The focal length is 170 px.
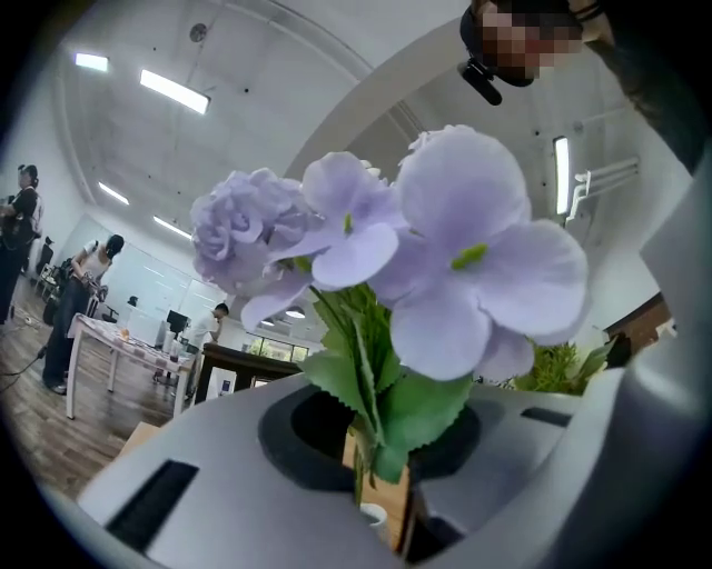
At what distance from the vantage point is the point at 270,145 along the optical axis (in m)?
1.900

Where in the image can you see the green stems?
(375,466)

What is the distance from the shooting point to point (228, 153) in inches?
75.19

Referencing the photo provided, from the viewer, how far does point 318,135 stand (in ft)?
2.593

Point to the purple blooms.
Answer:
(444, 245)

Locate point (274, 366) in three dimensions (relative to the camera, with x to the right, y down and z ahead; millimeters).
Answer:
(-359, 355, 634)

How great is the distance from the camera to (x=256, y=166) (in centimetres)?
218.4

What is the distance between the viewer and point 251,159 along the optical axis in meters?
2.070

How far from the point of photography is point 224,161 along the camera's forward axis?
201.6 cm

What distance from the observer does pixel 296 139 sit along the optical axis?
1852 mm

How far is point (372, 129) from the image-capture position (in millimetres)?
1658
